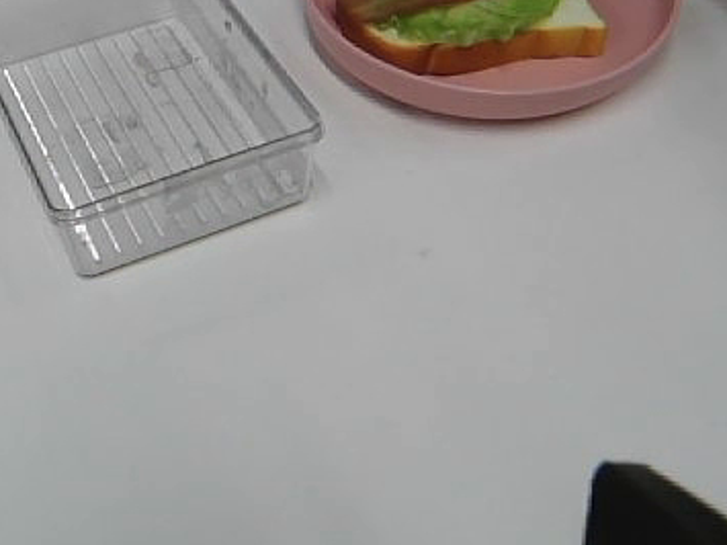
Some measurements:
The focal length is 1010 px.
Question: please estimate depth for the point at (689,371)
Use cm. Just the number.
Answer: 44.8

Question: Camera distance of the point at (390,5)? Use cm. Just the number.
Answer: 56.1

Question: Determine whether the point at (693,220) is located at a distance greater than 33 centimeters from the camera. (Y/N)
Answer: Y

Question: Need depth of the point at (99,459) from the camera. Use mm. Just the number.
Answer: 400

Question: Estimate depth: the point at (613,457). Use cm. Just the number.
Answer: 41.8

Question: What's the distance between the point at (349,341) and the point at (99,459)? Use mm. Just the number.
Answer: 120

